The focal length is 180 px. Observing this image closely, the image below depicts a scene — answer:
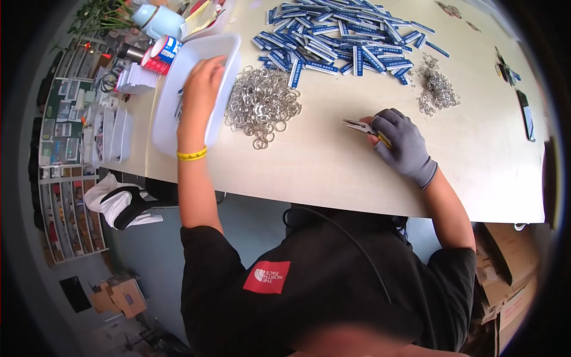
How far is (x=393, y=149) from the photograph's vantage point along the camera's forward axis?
24.8 cm

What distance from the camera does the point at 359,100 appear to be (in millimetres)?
320

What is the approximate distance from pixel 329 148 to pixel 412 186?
0.19 m

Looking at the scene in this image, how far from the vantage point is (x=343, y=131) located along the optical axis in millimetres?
338

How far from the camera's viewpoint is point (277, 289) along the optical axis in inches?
8.46

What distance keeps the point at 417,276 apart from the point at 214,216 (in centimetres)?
39.2

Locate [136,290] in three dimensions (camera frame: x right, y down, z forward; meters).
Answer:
(-2.453, 1.868, 2.033)

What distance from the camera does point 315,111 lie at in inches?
13.94

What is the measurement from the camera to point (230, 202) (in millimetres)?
1232

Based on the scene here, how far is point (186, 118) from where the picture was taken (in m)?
0.27

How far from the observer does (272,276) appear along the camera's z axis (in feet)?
0.80

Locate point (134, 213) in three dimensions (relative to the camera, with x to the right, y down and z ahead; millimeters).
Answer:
(-728, 155, 717)

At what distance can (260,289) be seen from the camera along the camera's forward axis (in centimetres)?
21.9

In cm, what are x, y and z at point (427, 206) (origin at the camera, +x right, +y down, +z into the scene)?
(30.0, 4.7, 27.3)
